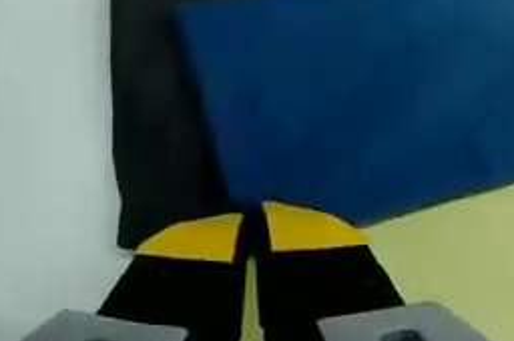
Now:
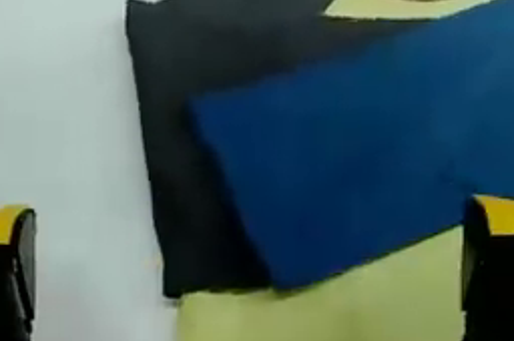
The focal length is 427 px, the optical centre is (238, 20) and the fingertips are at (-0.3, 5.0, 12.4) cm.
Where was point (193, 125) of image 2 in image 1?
[178, 37]
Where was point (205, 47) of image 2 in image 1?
out of view
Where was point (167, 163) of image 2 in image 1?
[140, 78]
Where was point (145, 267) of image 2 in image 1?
[98, 201]
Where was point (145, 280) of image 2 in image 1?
[97, 216]
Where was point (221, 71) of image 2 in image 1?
out of view
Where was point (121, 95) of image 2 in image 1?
out of view
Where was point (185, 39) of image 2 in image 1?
out of view
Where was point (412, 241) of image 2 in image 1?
[406, 209]
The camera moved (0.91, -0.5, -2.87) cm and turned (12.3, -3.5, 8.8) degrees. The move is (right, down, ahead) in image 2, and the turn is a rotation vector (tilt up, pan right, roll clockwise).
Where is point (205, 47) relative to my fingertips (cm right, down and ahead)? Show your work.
Match in image 1: out of view, so can't triangulate
Estimated depth ≈ 20.8 cm
Right of the camera = (x - centre x) * depth / focal length = (205 - 238) * 20.8 / 427 = -1.6 cm
Down from the camera = (y - centre y) * depth / focal length = (47 - 20) * 20.8 / 427 = 1.3 cm
From the fingertips = (right, down, depth) - fingertips = (-1.6, 1.3, 20.8) - (-0.3, 5.0, 12.4) = (-1.3, -3.7, 8.4) cm
Between the fingers? no
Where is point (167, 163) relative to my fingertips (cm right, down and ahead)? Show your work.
Match in image 1: (140, 78)
Lens distortion: too large to triangulate
Estimated depth ≈ 16.3 cm
Right of the camera ≈ -2.8 cm
Down from the camera ≈ 5.7 cm
From the fingertips = (right, down, depth) - fingertips = (-2.8, 5.7, 16.3) - (-0.3, 5.0, 12.4) = (-2.5, 0.7, 3.9) cm
Between the fingers? no
